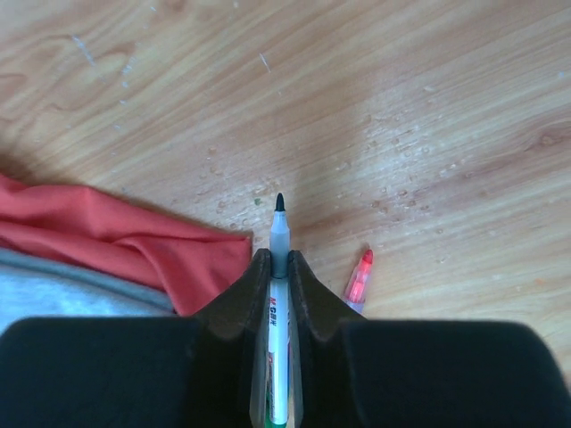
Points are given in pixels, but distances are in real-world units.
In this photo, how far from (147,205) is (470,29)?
0.157 metres

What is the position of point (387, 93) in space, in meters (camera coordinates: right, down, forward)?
(0.042, -0.048, 0.140)

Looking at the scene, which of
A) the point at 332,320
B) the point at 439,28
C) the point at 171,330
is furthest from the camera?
the point at 439,28

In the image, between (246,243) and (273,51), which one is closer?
(273,51)

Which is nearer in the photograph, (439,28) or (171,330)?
(171,330)

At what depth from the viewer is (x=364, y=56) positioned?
137 mm

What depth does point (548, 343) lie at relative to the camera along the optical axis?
0.167 m

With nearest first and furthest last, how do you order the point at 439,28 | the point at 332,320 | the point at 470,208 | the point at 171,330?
the point at 171,330, the point at 332,320, the point at 439,28, the point at 470,208

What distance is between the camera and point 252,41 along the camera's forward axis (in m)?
0.140

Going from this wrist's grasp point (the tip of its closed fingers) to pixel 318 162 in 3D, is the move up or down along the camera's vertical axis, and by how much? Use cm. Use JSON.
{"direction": "up", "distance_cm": 4.1}

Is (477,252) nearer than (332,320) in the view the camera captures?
No

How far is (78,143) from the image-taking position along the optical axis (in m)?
0.165

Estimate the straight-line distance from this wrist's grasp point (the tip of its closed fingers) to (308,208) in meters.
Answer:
0.030

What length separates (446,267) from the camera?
16.1 centimetres

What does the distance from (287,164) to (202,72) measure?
0.175ft

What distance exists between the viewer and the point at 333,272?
17.0 centimetres

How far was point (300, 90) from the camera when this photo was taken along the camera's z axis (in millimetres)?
144

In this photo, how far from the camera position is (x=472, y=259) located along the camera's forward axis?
0.158 m

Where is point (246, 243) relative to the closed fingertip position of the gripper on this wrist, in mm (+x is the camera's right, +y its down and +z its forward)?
(-11, -4, 16)

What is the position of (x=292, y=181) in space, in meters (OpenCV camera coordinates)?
(0.004, -0.014, 0.157)

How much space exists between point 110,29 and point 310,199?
112mm

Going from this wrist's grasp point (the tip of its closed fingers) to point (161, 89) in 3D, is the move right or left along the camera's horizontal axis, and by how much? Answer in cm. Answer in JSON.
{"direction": "left", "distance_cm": 4.7}

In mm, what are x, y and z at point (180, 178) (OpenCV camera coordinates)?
(-48, -16, 164)

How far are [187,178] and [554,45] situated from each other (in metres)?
0.156

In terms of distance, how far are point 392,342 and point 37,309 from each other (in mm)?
176

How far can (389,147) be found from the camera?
147 millimetres

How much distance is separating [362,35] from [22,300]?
184 mm
